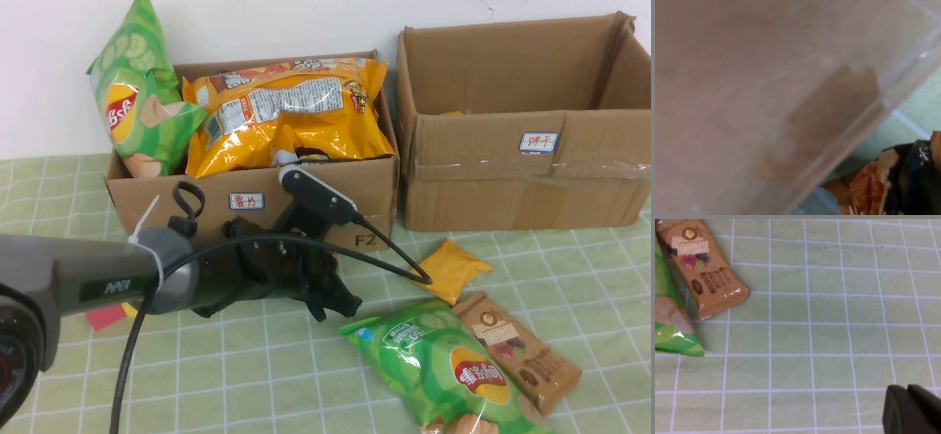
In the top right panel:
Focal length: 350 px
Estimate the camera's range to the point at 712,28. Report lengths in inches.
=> About 8.3 in
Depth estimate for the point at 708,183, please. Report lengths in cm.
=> About 18.7 cm
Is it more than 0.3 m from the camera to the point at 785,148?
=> No
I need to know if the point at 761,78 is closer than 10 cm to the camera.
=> No
